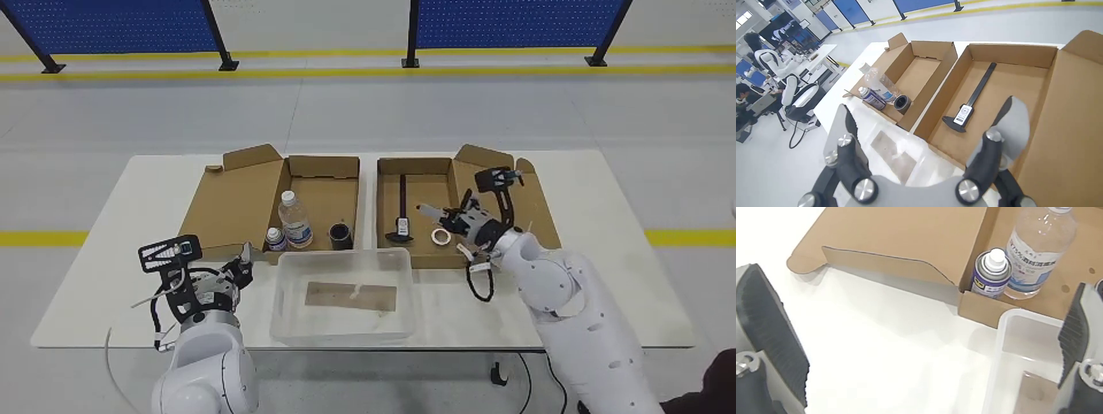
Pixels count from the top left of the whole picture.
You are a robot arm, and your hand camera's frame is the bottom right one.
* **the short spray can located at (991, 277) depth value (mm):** 343
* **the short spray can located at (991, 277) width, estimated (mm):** 40
